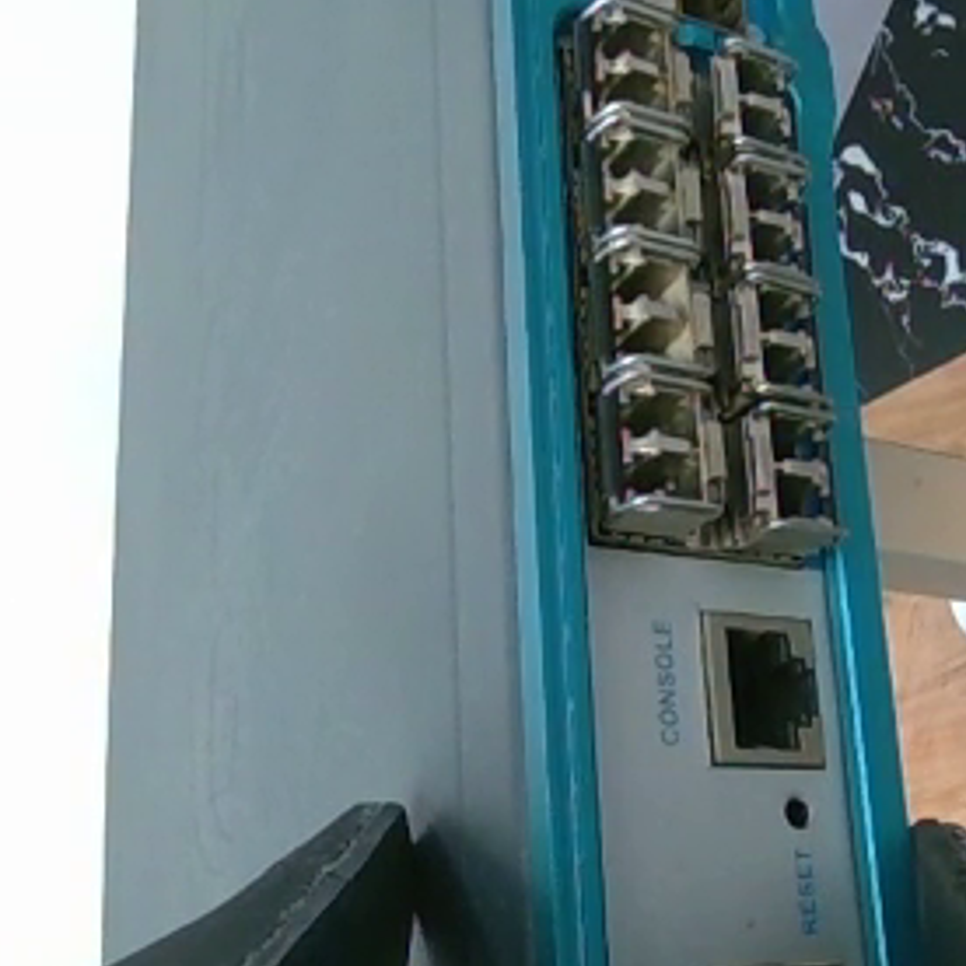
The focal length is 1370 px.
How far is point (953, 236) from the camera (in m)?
0.54
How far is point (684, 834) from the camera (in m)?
0.12
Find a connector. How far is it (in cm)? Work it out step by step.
Location: (642, 176)
Edges: (645, 110), (645, 229)
Apparent span = 229 - 110 = 119 px
Actual span ≈ 1.1 cm
Distance = focal length × actual span / apparent span = 1370 × 1.1 / 119 = 12.7 cm
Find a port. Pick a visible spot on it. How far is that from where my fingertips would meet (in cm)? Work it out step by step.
Where the fingertips would meet: at (673, 848), depth ≈ 14.9 cm
Port: at (761, 666), depth ≈ 13.1 cm
Forward = object depth - fingertip depth = 13.1 - 14.9 = -1.8 cm
Right of the fingertips ≈ 0.9 cm
Down from the fingertips ≈ -2.0 cm
Straight-line distance = √(forward² + right² + down²) = √((-1.8)² + 0.9² + (-2.0)²) = 2.8 cm
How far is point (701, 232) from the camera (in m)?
0.13
